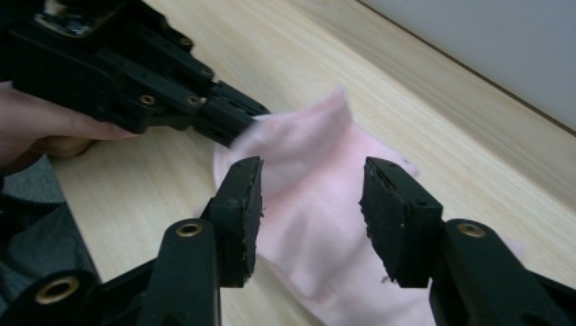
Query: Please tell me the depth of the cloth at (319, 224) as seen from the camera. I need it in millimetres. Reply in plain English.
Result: About 159 millimetres from the camera.
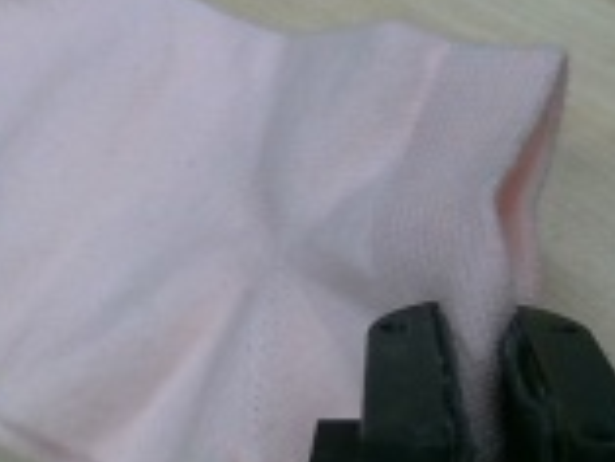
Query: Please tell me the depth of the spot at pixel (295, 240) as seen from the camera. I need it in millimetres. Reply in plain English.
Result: About 122 millimetres from the camera.
